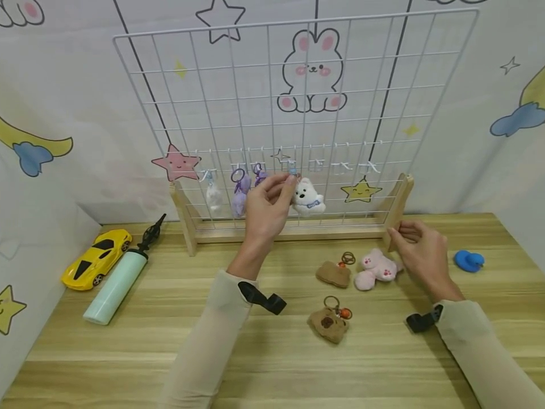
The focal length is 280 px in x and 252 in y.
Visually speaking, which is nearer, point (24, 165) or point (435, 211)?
point (24, 165)

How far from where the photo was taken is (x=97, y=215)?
0.676m

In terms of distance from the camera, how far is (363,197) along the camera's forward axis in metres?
0.647

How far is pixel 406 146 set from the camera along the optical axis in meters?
0.549

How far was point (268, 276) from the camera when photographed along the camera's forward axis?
0.592 metres

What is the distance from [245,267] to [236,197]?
0.496 ft

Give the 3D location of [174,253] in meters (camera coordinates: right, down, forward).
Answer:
(-0.230, 0.127, 0.646)

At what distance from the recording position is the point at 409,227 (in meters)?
0.585

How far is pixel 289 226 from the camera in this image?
2.104 ft

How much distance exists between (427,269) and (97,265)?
65.0 cm

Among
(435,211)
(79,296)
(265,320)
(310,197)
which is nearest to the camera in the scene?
(310,197)

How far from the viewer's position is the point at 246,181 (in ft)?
1.673

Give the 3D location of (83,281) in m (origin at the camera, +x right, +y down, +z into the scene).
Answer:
(-0.389, 0.176, 0.555)

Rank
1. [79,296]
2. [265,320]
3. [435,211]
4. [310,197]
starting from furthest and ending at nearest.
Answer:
1. [435,211]
2. [79,296]
3. [265,320]
4. [310,197]

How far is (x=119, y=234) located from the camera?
64.6 centimetres

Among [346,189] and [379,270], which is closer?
[379,270]

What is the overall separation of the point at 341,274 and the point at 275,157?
0.958ft

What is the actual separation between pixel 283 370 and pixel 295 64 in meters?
0.551

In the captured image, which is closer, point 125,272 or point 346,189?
point 125,272

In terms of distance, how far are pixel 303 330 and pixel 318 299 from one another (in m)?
0.077

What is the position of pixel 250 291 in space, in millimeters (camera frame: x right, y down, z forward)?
(-32, 138, 396)

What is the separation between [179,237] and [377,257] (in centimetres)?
46.1

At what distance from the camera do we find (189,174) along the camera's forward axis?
606 mm
